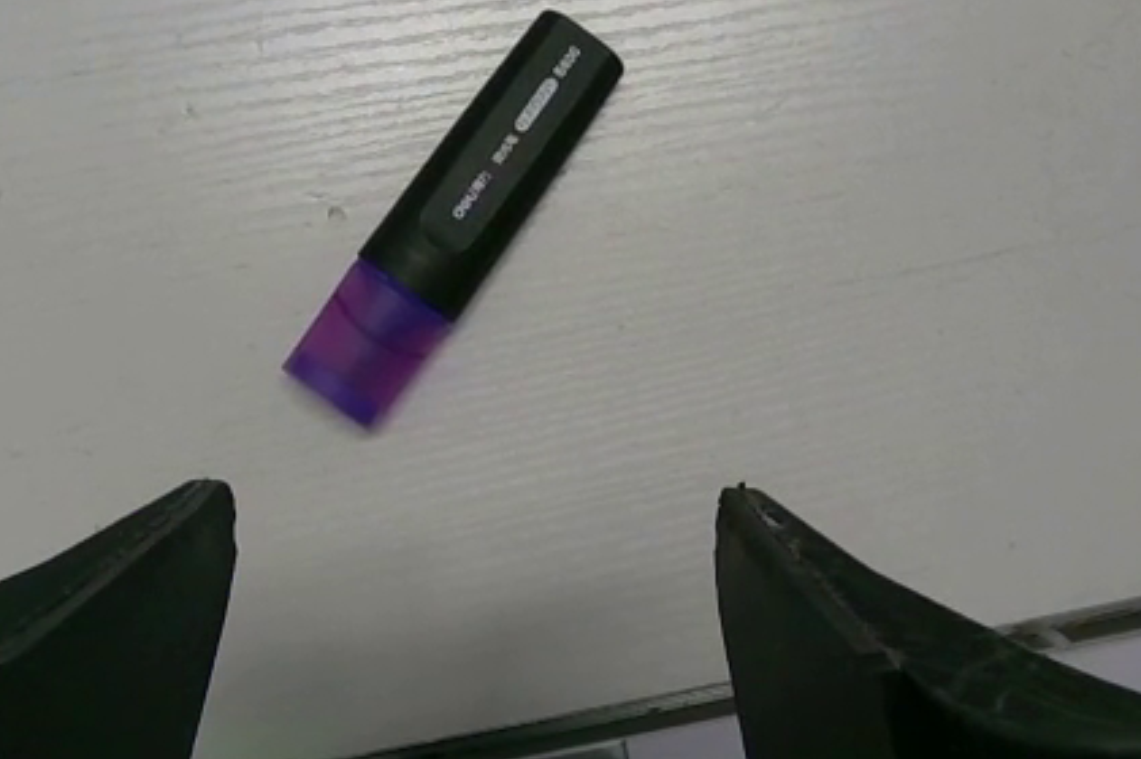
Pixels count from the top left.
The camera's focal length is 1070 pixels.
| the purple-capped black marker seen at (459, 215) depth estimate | 24.3 centimeters |
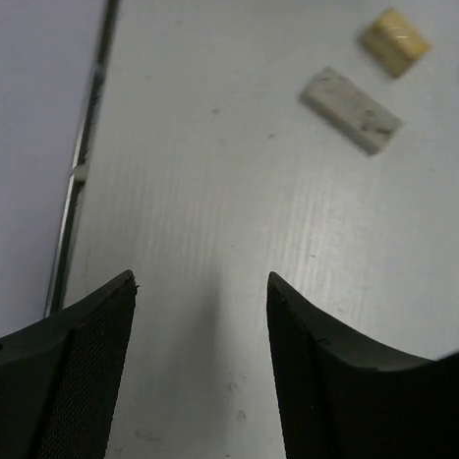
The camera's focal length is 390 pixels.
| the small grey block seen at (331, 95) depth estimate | 21.3 centimeters |
